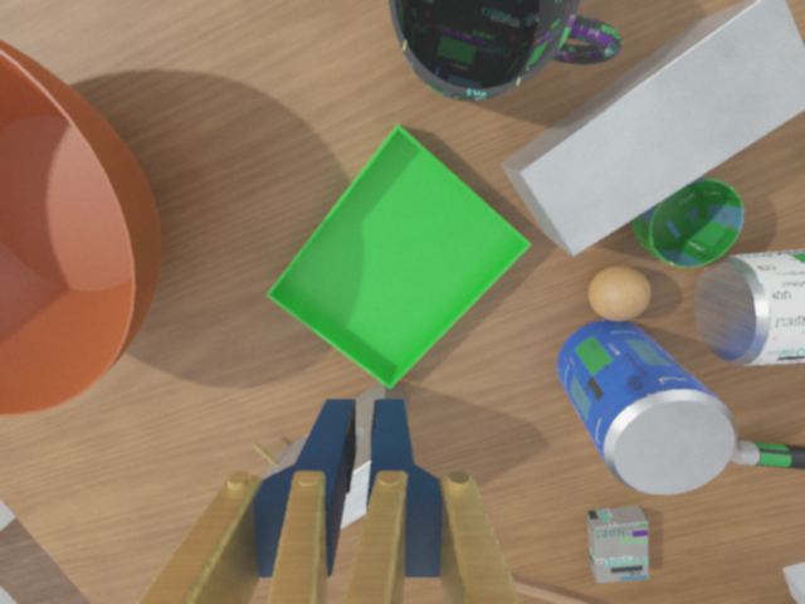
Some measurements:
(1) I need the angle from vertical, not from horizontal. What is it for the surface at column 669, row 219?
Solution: approximately 90 deg
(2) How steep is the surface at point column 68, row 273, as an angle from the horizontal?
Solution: approximately 0 deg
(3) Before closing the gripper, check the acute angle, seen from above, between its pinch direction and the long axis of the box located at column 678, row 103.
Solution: approximately 37 deg
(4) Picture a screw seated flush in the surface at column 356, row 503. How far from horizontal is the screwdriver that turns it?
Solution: approximately 90 deg
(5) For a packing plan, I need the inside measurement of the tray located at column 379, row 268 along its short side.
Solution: approximately 116 mm
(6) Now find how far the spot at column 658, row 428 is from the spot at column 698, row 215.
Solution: approximately 158 mm
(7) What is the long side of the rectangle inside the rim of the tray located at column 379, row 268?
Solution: approximately 150 mm
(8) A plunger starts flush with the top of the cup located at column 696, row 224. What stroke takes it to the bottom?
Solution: approximately 38 mm
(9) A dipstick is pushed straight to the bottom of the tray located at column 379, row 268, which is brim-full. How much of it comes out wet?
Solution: approximately 19 mm
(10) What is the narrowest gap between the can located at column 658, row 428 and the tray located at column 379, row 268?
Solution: approximately 80 mm
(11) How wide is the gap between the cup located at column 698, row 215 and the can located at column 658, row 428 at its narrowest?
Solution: approximately 54 mm
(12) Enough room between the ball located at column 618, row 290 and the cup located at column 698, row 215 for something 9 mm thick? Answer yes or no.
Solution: yes
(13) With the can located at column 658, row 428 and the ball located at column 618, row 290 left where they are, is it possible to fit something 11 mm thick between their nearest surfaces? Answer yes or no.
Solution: no
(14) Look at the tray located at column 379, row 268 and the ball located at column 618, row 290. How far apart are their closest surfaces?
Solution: approximately 55 mm
